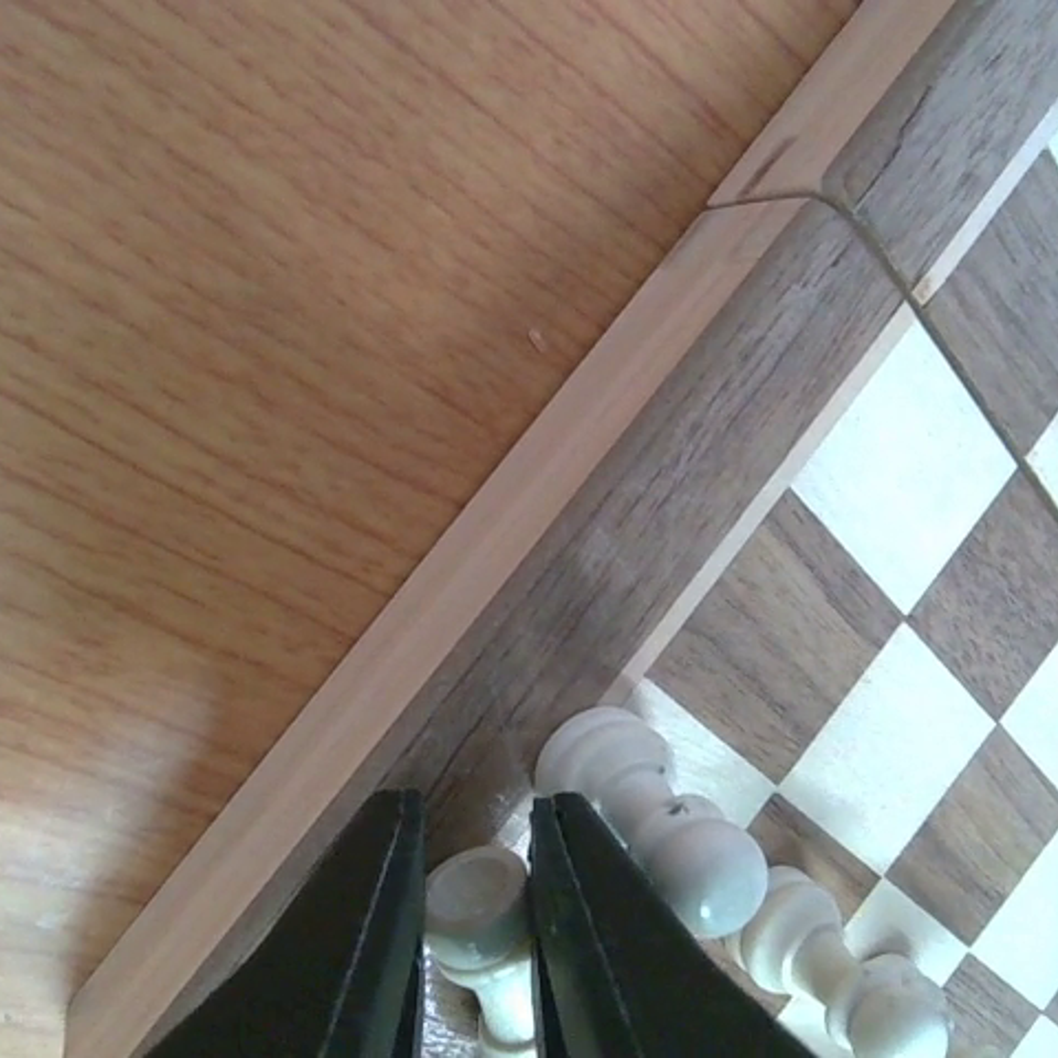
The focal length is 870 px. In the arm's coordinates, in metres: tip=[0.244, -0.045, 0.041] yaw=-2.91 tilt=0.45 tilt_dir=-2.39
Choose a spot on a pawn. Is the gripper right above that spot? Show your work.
Pawn: at (702, 860)
Going straight down, the gripper lands at: (479, 846)
Gap right in the picture ≈ 0.016 m
Gap up in the picture ≈ 0.006 m
Picture right, in the arm's axes = (cos(yaw), sin(yaw)) = (cos(-2.91), sin(-2.91)) = (-0.973, -0.230)
Picture up, in the arm's axes = (-sin(yaw), cos(yaw)) = (0.230, -0.973)
Move = gap right · picture right + gap up · picture up = 0.016 · (-0.973, -0.230) + 0.006 · (0.230, -0.973) = (-0.014, -0.010) m
New position = tip + move = (0.244, -0.045) + (-0.014, -0.010) = (0.230, -0.055) m
Length of the move = √((-0.014)² + (-0.010)²) = 0.017 m
Lined up (within 0.02 m)? 0.017 < 0.02, so yes
